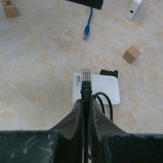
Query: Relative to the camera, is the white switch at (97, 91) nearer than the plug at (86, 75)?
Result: No
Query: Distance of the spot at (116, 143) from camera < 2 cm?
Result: No
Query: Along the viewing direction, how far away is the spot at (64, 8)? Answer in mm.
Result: 449 mm
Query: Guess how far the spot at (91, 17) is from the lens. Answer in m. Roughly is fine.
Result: 0.45 m
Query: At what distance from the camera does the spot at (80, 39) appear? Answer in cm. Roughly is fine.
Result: 40 cm
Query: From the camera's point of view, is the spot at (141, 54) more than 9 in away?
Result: Yes
